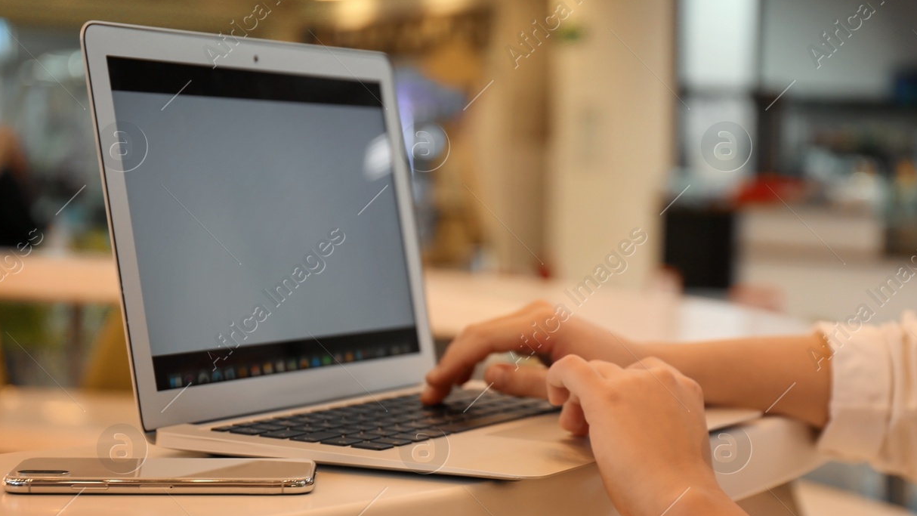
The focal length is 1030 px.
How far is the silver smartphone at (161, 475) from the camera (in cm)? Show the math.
Opposite edges: (4, 475), (314, 475)
Physical size across the line of sight: about 18.5 cm
Size in the image = 314 - 4 = 310 px
Distance from the camera = focal length * physical size / size in the image = 1030 * 18.5 / 310 = 61.5 cm
